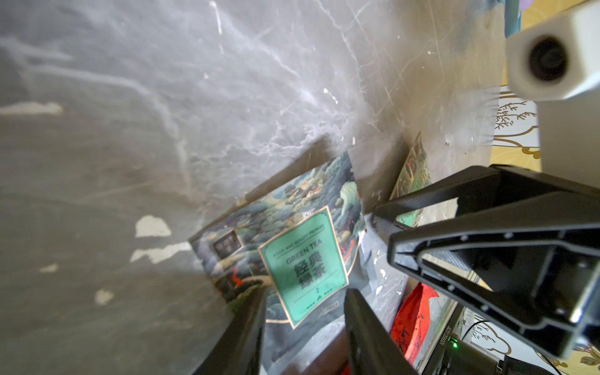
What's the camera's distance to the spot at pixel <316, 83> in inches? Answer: 4.1
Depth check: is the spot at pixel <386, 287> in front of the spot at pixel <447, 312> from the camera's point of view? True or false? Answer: true
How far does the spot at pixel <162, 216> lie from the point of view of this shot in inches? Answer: 2.7
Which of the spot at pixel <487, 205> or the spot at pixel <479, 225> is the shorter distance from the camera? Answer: spot at pixel <479, 225>
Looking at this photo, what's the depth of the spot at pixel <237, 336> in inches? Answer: 2.7
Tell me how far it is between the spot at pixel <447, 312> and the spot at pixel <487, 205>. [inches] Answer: 13.6
